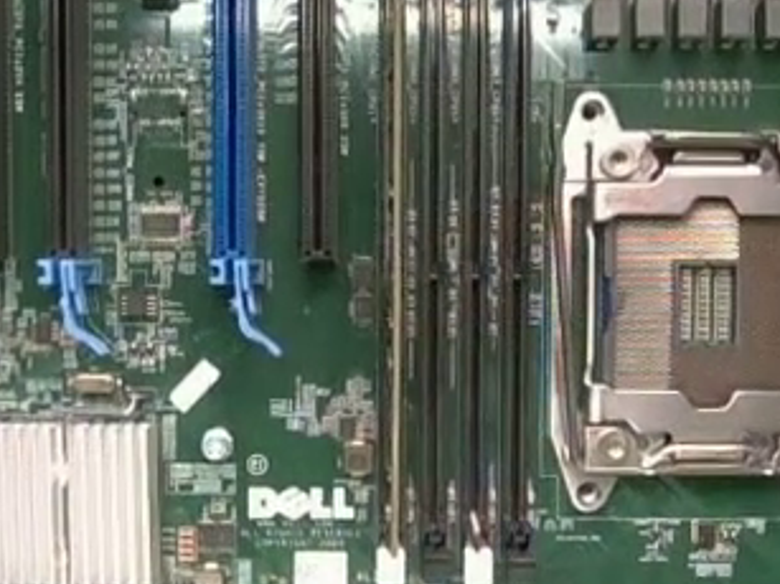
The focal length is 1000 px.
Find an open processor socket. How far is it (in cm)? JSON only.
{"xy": [697, 300], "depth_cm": 24.7}
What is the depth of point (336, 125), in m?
0.247
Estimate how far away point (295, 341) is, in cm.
25.0
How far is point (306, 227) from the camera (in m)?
0.243
